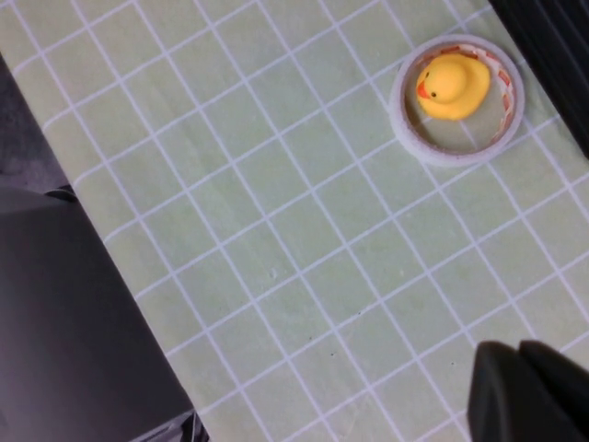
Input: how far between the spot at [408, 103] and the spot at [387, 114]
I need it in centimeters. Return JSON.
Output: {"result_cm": 1.7}
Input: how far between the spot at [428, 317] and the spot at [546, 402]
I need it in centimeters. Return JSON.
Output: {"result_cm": 33.0}
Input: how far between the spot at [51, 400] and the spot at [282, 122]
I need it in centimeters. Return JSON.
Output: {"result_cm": 32.8}
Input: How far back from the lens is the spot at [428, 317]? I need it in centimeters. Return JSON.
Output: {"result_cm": 41.3}
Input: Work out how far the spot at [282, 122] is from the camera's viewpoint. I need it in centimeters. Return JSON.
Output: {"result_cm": 42.4}
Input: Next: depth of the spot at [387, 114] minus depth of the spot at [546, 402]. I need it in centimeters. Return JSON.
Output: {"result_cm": 33.6}
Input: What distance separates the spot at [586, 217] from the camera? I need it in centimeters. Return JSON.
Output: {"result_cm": 42.2}
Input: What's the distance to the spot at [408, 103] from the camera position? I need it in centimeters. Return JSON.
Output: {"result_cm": 42.1}
